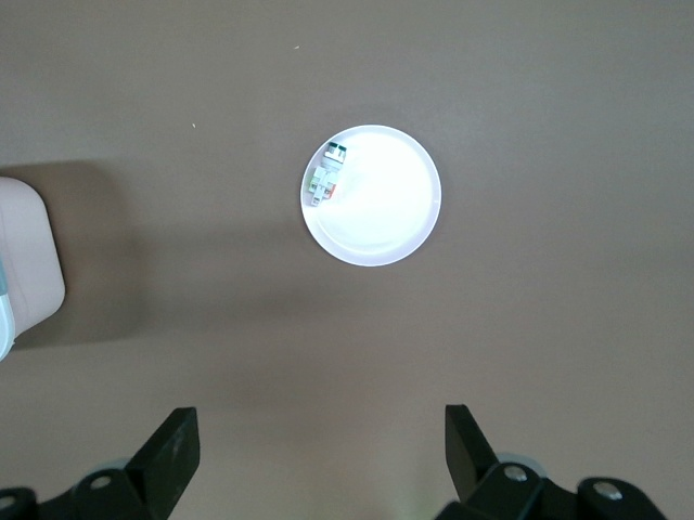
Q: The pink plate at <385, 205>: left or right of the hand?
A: right
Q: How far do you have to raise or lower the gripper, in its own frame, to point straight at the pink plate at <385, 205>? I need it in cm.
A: up: 8.8
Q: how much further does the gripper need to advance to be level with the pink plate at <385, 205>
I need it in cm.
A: 41.7
